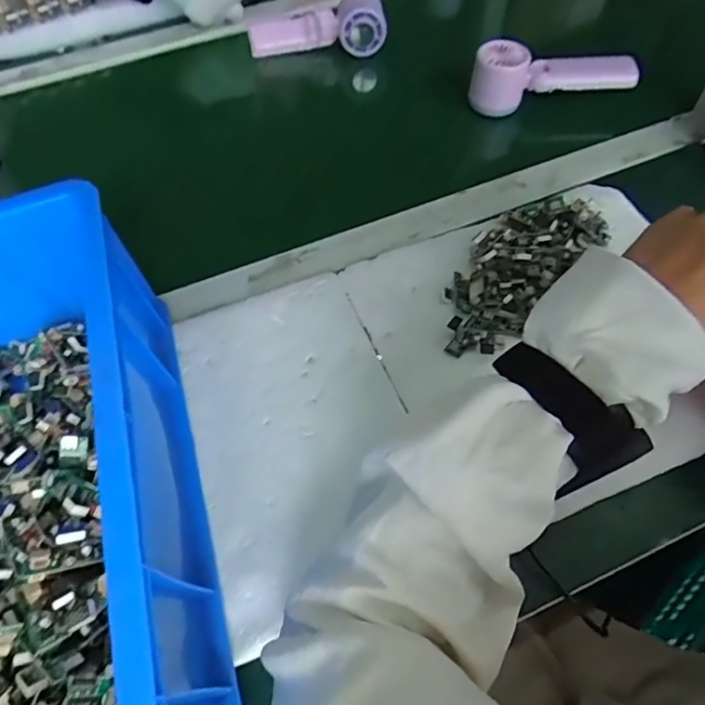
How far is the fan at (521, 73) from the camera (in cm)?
57.7
